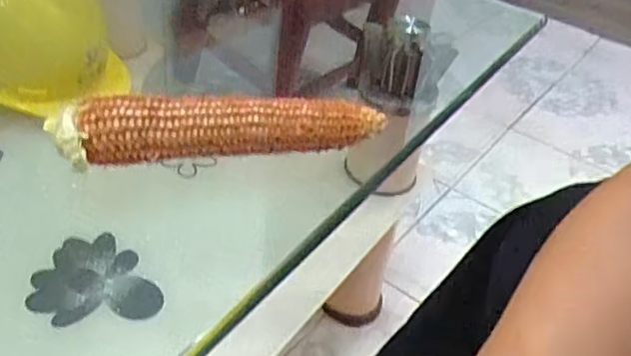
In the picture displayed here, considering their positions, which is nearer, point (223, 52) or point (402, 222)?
point (402, 222)

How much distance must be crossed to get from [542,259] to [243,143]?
20.2cm

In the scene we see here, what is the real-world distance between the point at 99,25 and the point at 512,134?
0.98 meters

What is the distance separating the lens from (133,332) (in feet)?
1.79

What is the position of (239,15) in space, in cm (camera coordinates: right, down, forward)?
(-15.1, -32.1, 121.0)

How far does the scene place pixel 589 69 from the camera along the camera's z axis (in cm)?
187.9

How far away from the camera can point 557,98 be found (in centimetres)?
168.7

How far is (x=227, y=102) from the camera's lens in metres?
0.40

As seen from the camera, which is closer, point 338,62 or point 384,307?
point 384,307

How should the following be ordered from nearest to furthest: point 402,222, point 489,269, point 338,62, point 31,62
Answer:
point 489,269 < point 31,62 < point 402,222 < point 338,62

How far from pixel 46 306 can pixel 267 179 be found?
25.4 centimetres

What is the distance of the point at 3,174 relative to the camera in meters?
0.70

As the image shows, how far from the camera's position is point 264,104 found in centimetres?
40.9

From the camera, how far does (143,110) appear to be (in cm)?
38.7

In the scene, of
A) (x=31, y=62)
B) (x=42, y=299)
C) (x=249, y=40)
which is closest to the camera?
(x=42, y=299)

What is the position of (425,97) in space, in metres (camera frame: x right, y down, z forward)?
(0.126, -0.092, 0.698)

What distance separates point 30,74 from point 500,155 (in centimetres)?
96.5

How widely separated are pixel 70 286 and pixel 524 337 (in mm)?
452

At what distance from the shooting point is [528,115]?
154.3 centimetres

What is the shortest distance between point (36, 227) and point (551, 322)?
534 mm

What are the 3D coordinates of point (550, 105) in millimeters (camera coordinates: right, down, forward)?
(625, -192, 1628)

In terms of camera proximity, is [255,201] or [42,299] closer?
[42,299]

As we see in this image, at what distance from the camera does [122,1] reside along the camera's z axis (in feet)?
3.05
